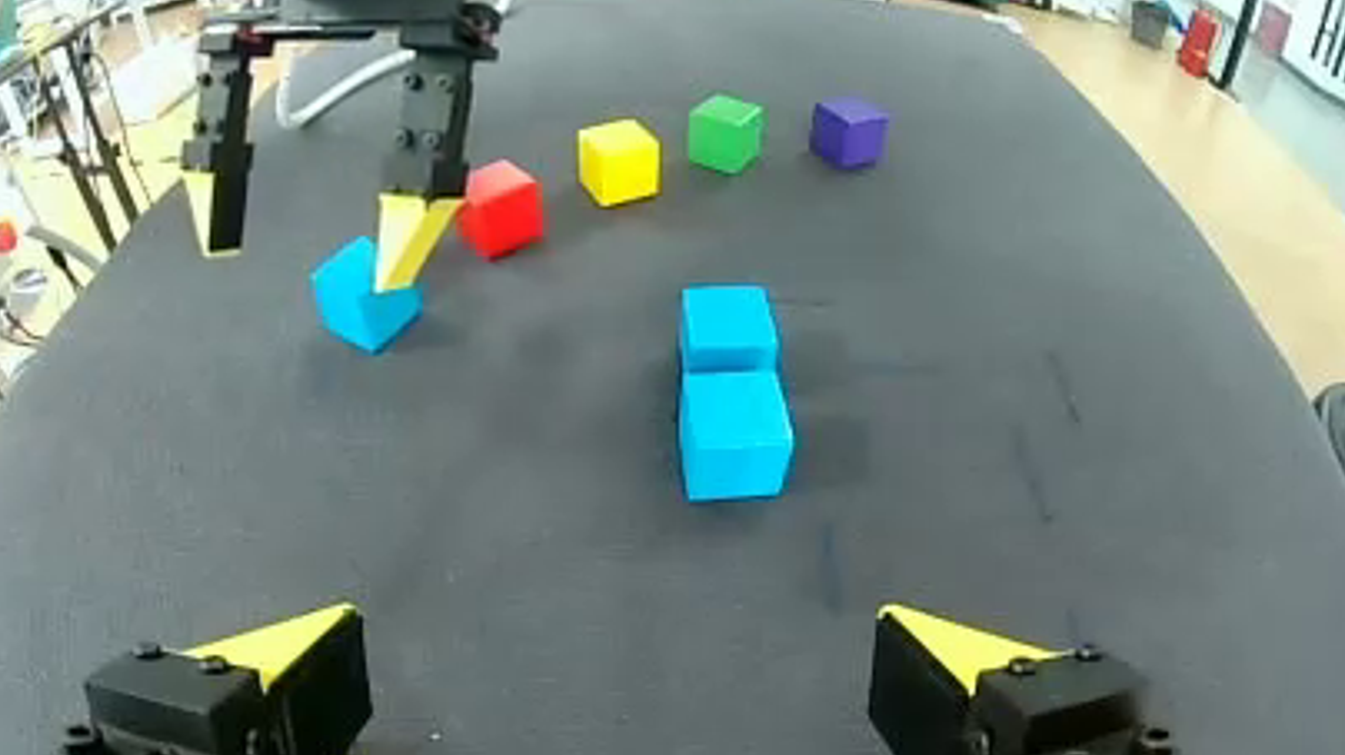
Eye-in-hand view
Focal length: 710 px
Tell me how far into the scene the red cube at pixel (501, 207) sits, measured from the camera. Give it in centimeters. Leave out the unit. 29.9
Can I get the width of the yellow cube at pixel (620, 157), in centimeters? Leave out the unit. 4.1
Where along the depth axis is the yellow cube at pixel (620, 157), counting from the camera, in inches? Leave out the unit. 12.8
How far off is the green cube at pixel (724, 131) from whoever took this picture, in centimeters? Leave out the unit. 35.0
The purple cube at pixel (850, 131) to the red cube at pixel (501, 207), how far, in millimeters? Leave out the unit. 193
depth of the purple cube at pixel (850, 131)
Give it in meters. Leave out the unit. 0.356
